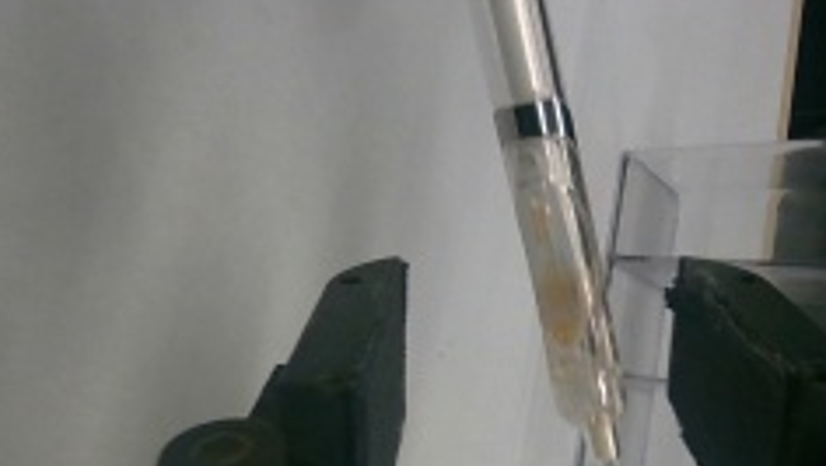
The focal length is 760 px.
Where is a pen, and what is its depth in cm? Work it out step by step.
Pixel: (530, 113)
Opposite edges: (506, 166), (574, 150)
Size in pixels = √((574 − 506)² + (166 − 150)²) = 70 px
True size ≈ 1.0 cm
Distance = focal length × true size ÷ size in pixels = 760 × 1.0 ÷ 70 = 10.9 cm
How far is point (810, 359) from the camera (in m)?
0.074
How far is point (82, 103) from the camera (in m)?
0.121
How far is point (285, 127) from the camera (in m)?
0.154
